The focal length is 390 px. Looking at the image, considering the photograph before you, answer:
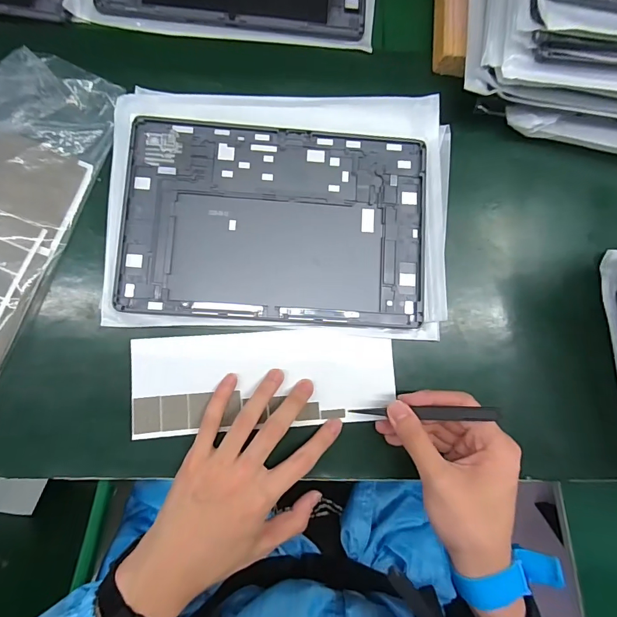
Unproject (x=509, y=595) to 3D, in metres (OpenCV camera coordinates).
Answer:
(0.134, 0.192, 0.279)

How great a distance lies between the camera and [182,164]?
0.327 metres

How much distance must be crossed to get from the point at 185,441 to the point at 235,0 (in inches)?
16.28

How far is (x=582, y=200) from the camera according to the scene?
38.0 centimetres

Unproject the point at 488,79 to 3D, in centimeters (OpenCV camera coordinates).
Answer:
(14.9, -19.1, 32.6)

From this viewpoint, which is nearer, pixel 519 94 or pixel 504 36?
pixel 504 36

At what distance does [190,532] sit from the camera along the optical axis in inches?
11.12

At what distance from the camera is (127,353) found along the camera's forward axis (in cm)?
31.9

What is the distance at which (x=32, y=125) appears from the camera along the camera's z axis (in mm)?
324

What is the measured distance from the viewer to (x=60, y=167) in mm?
320

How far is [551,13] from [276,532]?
0.422 metres

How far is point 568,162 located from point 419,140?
15.0cm

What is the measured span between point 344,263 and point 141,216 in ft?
0.580

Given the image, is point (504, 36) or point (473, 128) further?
point (473, 128)

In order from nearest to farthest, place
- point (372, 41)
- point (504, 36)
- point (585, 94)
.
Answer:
point (504, 36) < point (585, 94) < point (372, 41)

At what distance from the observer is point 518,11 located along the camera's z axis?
0.283 m

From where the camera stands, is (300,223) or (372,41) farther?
(372,41)

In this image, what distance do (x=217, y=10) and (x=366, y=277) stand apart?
29.5 cm

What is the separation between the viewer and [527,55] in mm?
292

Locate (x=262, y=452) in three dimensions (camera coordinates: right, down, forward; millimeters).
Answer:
(-35, 108, 298)

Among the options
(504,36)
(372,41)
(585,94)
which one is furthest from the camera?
(372,41)

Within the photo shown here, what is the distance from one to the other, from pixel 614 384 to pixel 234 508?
344mm

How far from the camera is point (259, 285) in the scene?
0.331 metres
